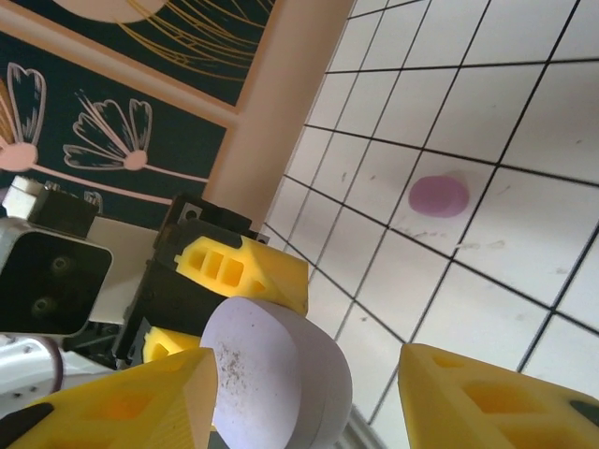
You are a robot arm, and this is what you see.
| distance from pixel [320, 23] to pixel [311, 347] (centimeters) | 75.4 |
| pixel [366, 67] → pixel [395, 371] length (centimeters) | 44.1 |
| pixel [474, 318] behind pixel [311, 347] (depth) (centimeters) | 22.3 |
